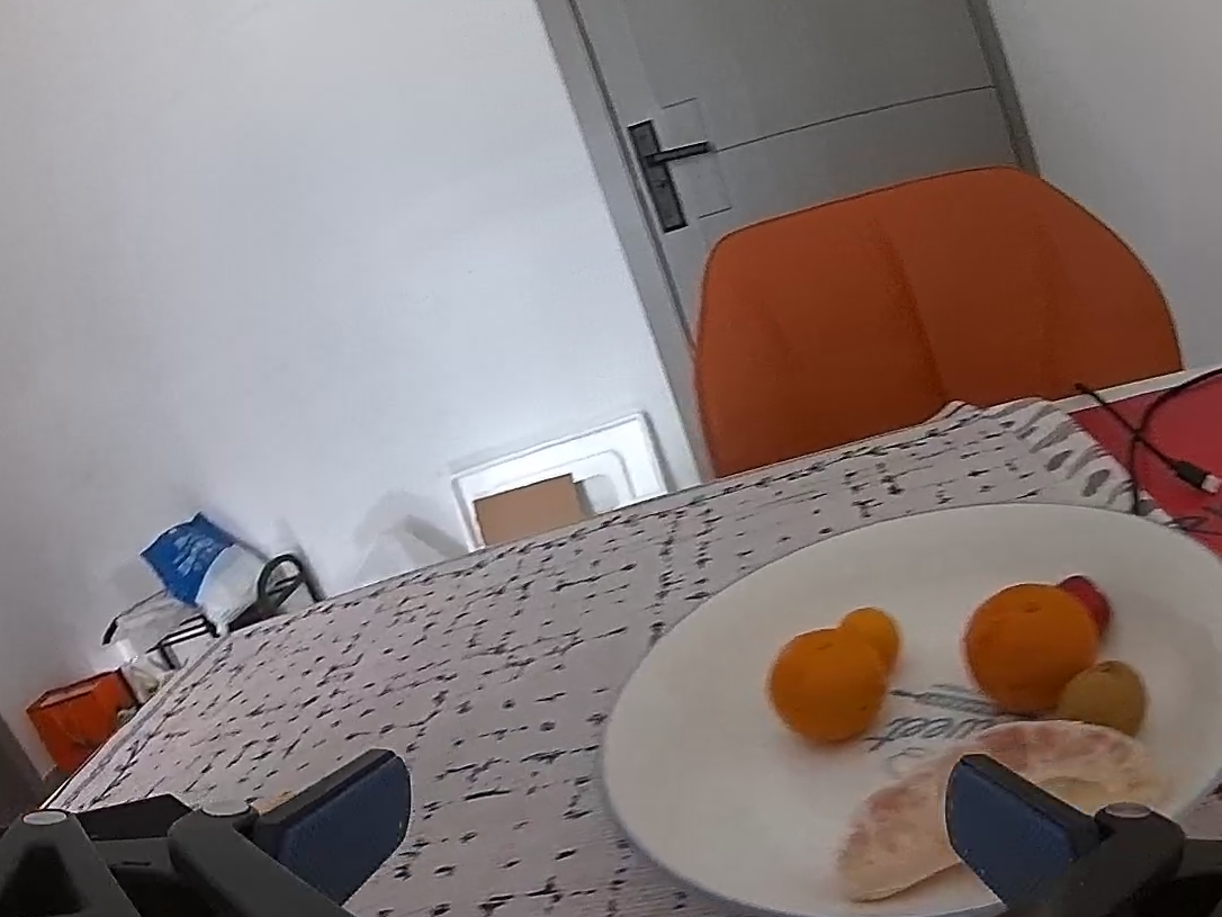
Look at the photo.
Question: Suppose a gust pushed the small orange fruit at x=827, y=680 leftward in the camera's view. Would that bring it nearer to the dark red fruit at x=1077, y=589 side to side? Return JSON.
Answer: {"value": "no"}

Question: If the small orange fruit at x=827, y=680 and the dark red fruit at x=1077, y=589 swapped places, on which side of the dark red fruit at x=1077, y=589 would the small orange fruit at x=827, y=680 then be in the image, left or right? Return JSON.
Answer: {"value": "right"}

